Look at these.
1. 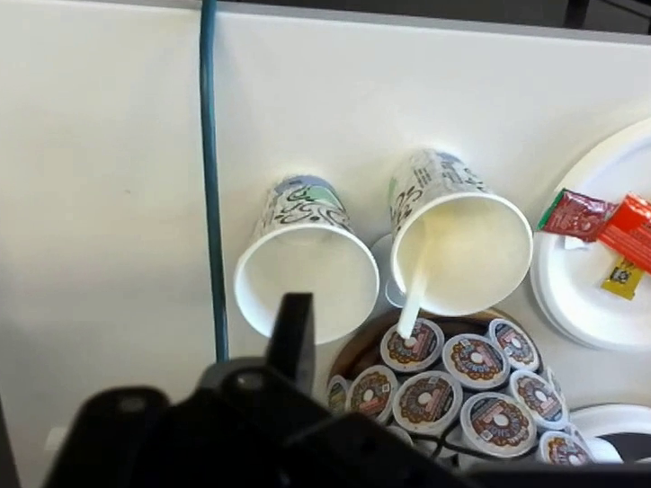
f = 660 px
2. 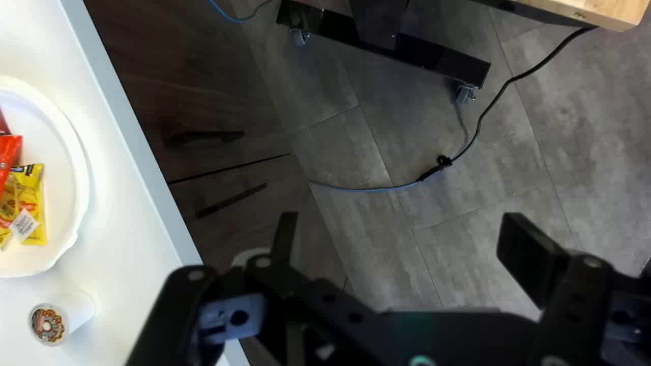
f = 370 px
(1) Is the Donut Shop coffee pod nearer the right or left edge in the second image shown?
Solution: left
